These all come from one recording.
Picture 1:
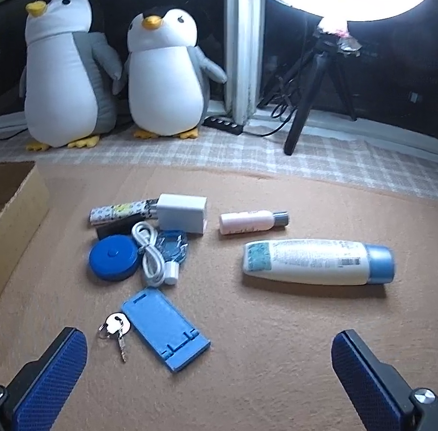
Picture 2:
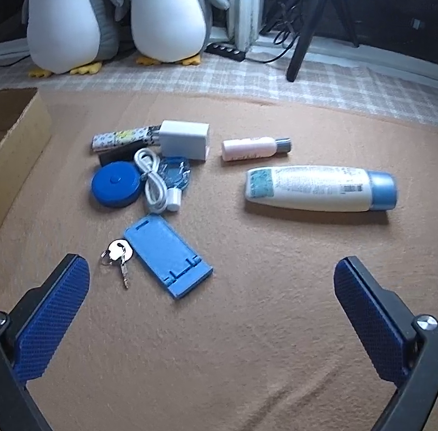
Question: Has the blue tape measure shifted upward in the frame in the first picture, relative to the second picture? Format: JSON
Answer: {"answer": "no"}

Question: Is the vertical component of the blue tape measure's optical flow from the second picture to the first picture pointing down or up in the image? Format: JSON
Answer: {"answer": "down"}

